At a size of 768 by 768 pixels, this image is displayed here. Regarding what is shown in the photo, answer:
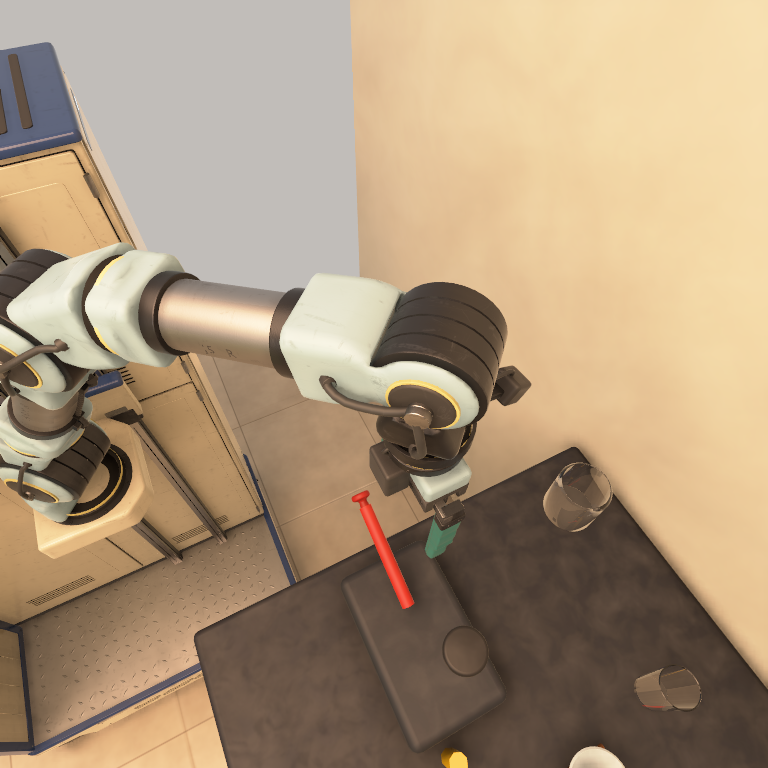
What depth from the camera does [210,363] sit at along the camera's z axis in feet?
7.32

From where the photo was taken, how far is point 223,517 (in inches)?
60.95

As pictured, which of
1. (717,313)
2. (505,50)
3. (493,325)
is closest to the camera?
(493,325)

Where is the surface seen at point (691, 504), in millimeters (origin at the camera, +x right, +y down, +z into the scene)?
(474, 186, 803)

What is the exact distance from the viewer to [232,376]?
219.3 centimetres

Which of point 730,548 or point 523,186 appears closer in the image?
point 730,548

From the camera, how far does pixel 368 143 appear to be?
4.623ft

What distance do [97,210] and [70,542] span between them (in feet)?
1.66

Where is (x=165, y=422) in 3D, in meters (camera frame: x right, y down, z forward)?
(-0.459, 0.081, 1.093)

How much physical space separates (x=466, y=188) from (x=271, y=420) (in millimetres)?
1312

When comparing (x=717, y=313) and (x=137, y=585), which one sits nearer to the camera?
(x=717, y=313)

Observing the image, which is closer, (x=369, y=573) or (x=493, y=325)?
(x=493, y=325)

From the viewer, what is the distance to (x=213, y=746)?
1476 mm

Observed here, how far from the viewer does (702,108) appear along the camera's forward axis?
22.27 inches

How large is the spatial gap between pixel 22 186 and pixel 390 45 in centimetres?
82.0

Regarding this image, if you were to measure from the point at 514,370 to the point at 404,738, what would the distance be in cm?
63.5

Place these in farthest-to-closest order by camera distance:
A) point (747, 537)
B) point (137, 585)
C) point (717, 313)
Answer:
point (137, 585) > point (747, 537) > point (717, 313)

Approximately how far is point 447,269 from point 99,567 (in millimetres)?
1235

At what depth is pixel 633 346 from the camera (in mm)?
791

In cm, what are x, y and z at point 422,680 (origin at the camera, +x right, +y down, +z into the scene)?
(5.5, 42.7, 75.0)

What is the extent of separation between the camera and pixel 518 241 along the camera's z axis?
95.7 centimetres

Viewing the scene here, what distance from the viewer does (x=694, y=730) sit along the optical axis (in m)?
0.76

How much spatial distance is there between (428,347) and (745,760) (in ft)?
2.88
